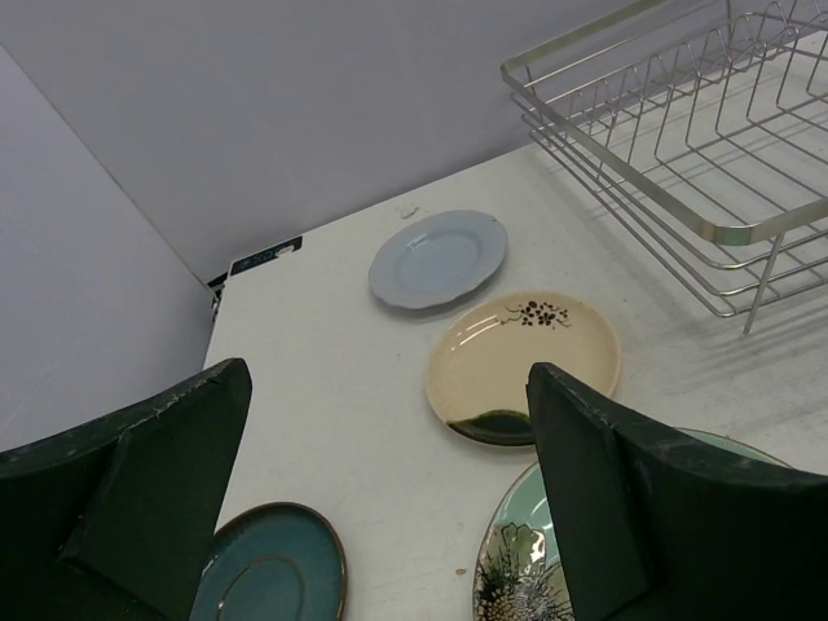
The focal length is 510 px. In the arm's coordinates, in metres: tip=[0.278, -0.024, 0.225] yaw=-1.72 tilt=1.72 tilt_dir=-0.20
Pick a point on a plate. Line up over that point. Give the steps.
Plate: at (481, 361)
Going straight down, the gripper lands at: (522, 608)
Error right in the picture ~ -0.004 m
Error up in the picture ~ 0.190 m
Picture right, in the arm's axes = (cos(yaw), sin(yaw)) = (cos(-1.72), sin(-1.72)) = (-0.149, -0.989)
Picture up, in the arm's axes = (-sin(yaw), cos(yaw)) = (0.989, -0.149)
Move = error right * picture right + error up * picture up = -0.004 * (-0.149, -0.989) + 0.190 * (0.989, -0.149) = (0.189, -0.024) m
Target = tip + move = (0.278, -0.024) + (0.189, -0.024) = (0.467, -0.048) m
Length of the move = sqrt(0.189**2 + (-0.024)**2) = 0.191 m
Already lined up (within 0.02 m)? 0.191 >= 0.02, so no
